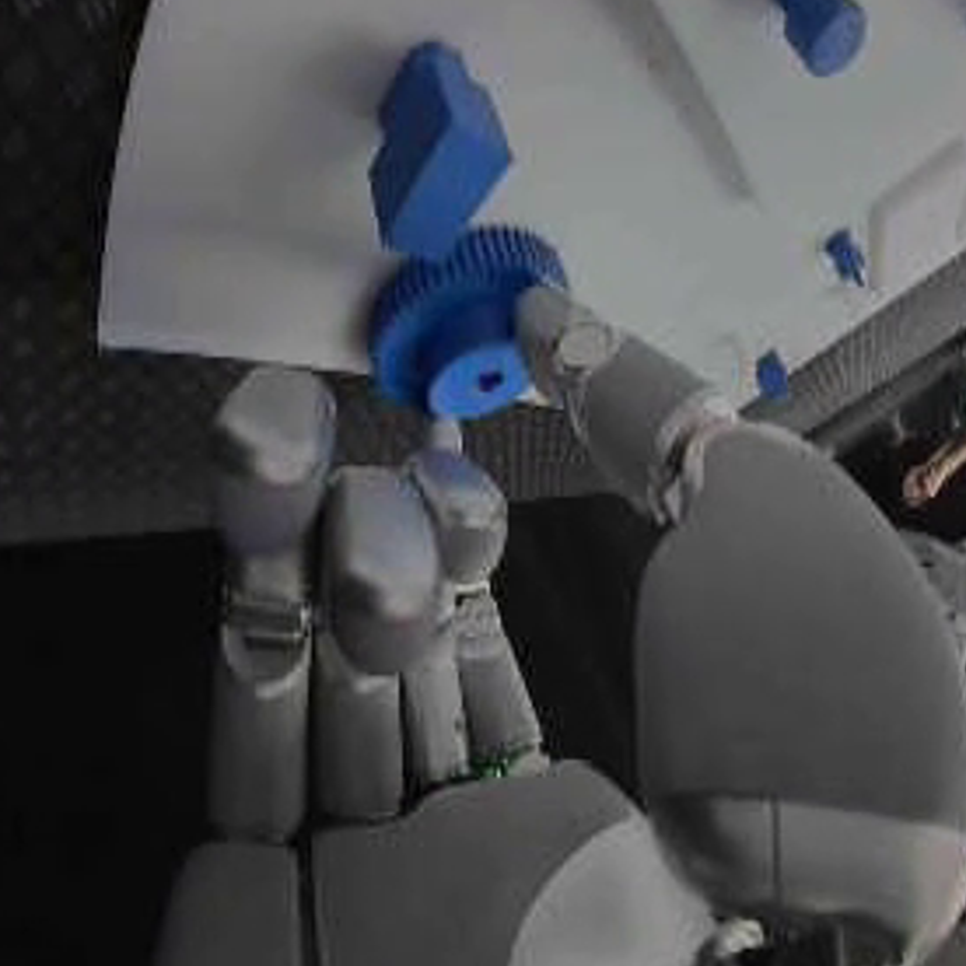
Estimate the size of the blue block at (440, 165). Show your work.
Actual size ≈ 3.0 cm
Edges: (428, 258), (455, 53)
Apparent size = √((455 − 428)² + (258 − 53)²) = 207 px
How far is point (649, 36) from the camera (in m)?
0.08
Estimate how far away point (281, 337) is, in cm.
11.4
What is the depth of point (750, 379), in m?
0.32
